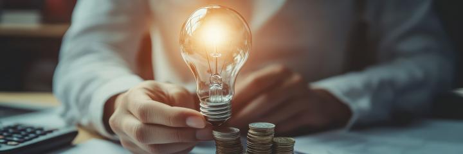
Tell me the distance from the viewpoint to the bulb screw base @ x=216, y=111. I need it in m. ~0.411 m
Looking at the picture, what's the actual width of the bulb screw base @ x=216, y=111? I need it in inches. ~1.1 in
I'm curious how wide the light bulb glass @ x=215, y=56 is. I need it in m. ~0.057 m
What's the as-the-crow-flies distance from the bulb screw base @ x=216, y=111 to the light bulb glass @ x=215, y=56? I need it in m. ~0.060 m
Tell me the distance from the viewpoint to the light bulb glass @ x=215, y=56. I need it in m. ~0.449 m
